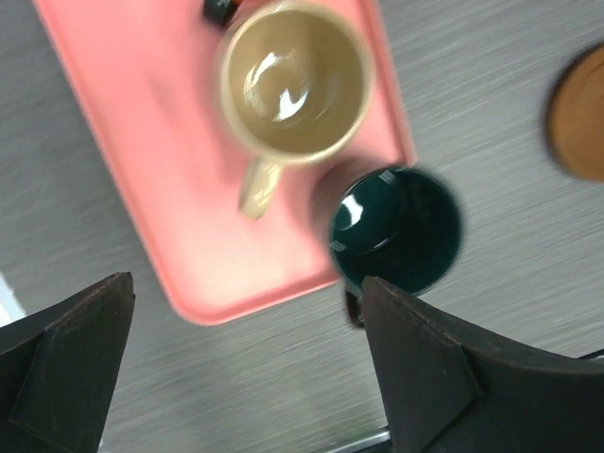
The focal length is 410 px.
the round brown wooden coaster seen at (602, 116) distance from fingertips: 34.5 centimetres
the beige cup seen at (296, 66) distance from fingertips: 21.3 centimetres
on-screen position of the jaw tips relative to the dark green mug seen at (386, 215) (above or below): below
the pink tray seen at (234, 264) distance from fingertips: 20.1 centimetres
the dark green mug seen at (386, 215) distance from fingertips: 21.7 centimetres
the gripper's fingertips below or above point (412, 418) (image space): above
